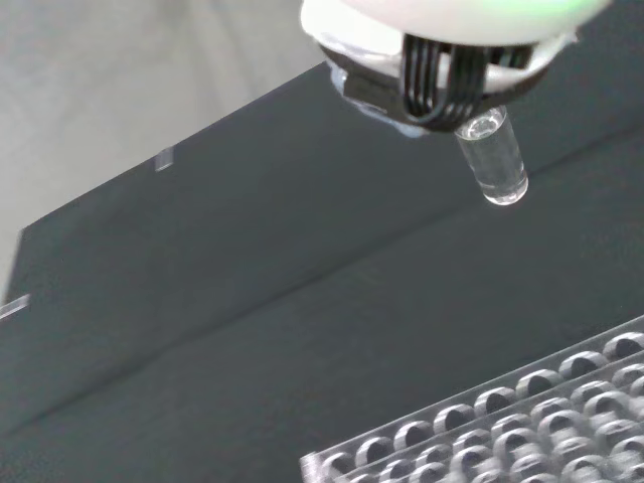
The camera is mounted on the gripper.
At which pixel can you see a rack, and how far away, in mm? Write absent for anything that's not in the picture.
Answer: column 503, row 423, 351 millimetres
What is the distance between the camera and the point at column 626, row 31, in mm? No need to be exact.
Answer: 556 millimetres
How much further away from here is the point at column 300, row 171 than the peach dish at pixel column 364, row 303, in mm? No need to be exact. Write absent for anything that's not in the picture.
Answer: absent
